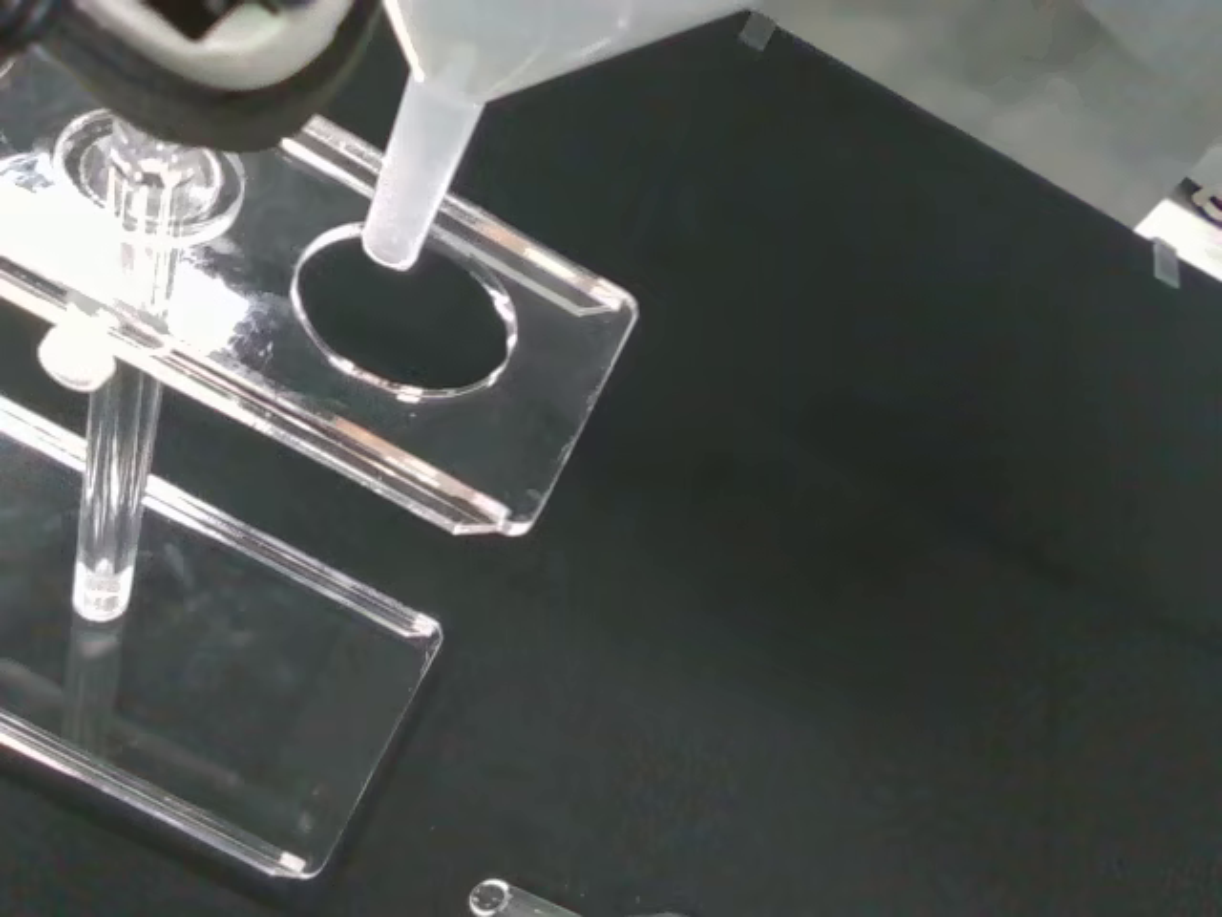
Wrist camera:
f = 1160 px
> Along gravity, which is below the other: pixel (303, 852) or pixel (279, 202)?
pixel (303, 852)
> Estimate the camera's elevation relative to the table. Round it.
approx. 0.36 m
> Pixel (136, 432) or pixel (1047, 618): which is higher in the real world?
pixel (136, 432)
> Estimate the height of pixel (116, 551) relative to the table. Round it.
approx. 0.04 m
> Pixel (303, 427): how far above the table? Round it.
approx. 0.18 m
